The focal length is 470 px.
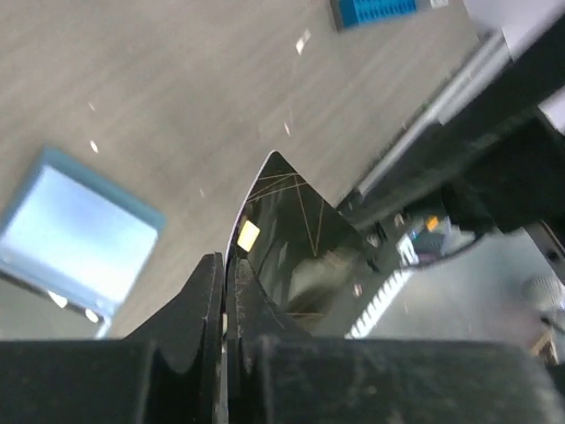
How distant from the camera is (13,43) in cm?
30.0

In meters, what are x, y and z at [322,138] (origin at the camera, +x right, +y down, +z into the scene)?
(0.039, -0.074, 0.484)

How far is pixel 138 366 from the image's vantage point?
0.033 m

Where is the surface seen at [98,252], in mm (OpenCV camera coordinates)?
(-132, 29, 326)

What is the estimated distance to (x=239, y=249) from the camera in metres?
0.148

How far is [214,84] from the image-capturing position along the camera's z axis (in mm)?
401

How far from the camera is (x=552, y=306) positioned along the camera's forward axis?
2.379 ft

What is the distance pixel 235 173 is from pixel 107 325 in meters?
0.167

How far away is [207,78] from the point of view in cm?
39.6

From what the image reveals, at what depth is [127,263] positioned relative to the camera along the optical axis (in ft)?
1.115

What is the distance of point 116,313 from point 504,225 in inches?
10.50

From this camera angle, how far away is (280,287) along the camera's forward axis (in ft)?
0.569

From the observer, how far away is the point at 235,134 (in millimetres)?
415

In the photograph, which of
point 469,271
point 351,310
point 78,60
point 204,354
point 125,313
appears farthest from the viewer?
point 469,271

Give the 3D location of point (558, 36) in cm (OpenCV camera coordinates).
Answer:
(8.8, -5.7, 16.1)

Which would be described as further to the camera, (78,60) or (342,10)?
(342,10)

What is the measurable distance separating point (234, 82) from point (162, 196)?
123 mm

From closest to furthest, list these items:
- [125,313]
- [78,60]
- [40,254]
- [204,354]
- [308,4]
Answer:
1. [204,354]
2. [40,254]
3. [78,60]
4. [125,313]
5. [308,4]

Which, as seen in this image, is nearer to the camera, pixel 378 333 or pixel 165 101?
pixel 165 101

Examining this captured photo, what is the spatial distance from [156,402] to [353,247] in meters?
0.168

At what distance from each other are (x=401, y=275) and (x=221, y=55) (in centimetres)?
32.2

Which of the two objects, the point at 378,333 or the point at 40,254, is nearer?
the point at 40,254

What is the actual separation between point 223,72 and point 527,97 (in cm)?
28.4
